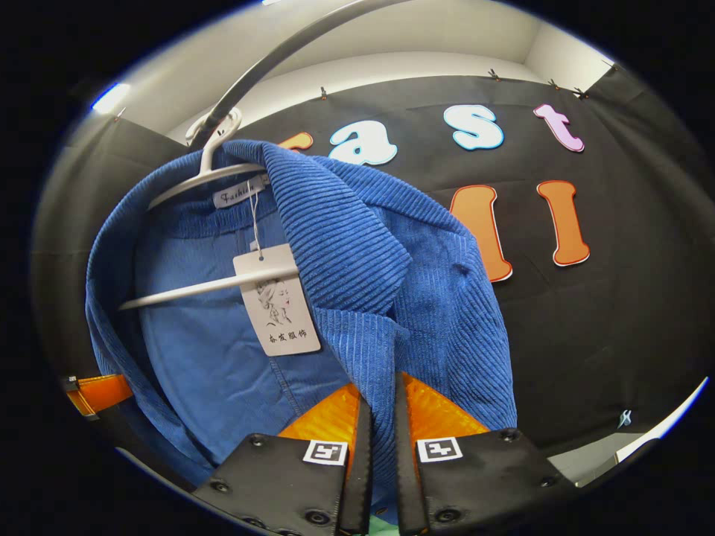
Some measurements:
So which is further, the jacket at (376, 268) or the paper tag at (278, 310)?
paper tag
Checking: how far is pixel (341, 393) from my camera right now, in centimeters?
11.0
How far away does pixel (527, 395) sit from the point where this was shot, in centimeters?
55.8
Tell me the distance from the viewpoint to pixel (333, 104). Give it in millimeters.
837
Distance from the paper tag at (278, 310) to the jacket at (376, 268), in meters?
0.087
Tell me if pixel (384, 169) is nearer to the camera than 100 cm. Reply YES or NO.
YES
